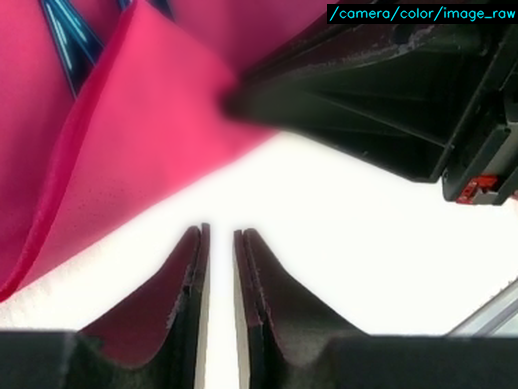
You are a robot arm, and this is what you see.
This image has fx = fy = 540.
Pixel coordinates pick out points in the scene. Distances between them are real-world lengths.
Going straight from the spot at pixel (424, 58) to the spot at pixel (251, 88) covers 58 mm.
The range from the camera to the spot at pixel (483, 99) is 152 mm.
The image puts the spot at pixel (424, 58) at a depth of 159 mm.
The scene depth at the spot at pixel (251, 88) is 188 mm.
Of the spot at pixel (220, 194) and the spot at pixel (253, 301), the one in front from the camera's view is the spot at pixel (253, 301).
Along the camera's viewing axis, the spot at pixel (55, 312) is 184 mm out.
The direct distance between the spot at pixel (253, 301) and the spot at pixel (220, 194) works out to 119 mm.
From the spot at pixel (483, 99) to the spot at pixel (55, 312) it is 152 mm.
